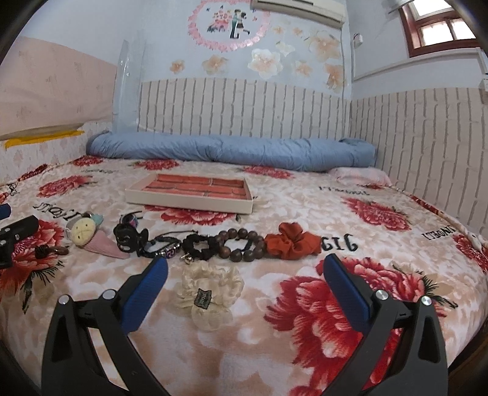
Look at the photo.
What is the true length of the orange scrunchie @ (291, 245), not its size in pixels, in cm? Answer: 9.1cm.
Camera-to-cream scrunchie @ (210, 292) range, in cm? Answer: 18.0cm.
